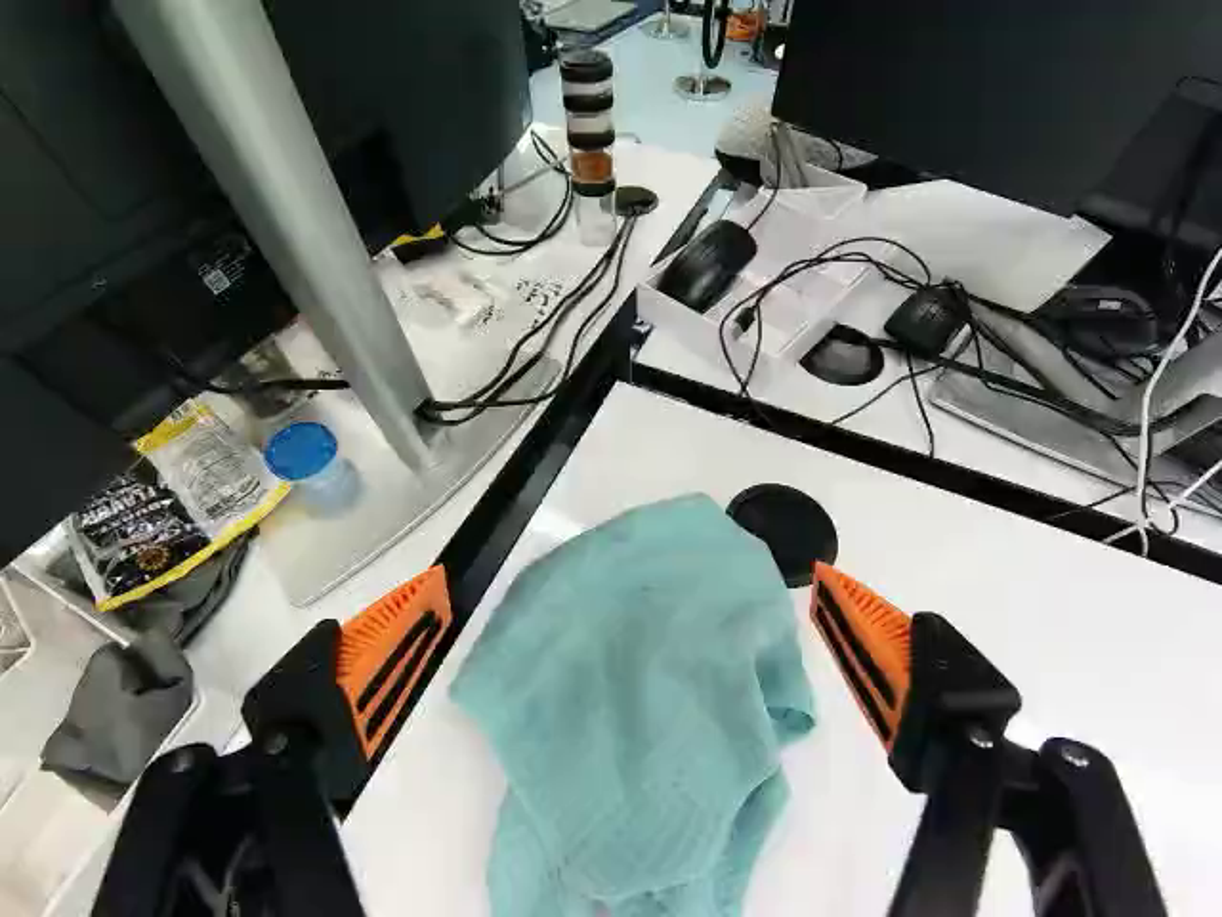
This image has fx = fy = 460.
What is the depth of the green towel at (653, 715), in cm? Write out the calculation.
Physical size ≈ 19.1 cm
Edges: (494, 746), (807, 687)
Size in the image = sqrt((807 - 494)^2 + (746 - 687)^2) = 319 px
Distance from the camera = focal length * physical size / size in the image = 460 * 19.1 / 319 = 27.5 cm
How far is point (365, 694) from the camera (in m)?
0.123
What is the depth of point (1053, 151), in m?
0.326
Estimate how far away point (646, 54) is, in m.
3.267
